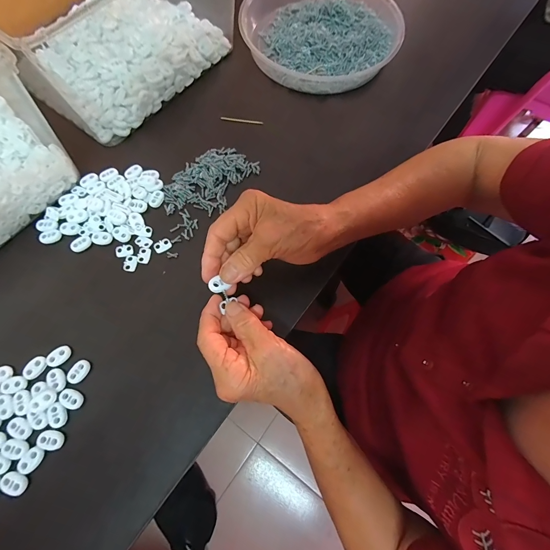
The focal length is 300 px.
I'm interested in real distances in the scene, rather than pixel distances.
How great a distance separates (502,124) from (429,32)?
57.1 cm

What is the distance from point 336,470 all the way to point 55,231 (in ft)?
1.255

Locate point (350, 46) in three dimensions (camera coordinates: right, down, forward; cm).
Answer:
(11.1, -33.7, 43.6)

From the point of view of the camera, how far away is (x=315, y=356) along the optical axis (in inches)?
21.04

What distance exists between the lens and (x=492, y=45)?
1.896 feet

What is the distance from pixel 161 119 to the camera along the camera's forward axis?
40.7 centimetres

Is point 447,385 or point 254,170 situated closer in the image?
point 447,385

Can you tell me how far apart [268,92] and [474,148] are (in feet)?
0.922

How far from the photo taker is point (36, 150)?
347 millimetres

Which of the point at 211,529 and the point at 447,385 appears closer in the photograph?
the point at 447,385

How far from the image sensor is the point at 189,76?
41.3cm

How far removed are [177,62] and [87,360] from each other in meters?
0.382

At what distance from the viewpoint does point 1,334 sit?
0.302 metres

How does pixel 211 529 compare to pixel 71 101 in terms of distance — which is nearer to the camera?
pixel 71 101

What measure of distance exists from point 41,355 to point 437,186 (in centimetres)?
42.7

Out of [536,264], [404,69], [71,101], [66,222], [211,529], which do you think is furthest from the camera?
[211,529]

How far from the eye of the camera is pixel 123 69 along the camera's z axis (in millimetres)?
380

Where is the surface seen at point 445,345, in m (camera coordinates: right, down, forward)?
(0.161, 0.067, 0.279)

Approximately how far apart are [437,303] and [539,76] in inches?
39.14

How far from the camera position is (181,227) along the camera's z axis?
1.138ft

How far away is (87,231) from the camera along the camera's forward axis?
33.9 centimetres

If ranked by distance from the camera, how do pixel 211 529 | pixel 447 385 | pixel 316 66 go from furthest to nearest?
pixel 211 529 → pixel 316 66 → pixel 447 385

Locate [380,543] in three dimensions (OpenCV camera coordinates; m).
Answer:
(0.093, 0.235, 0.258)
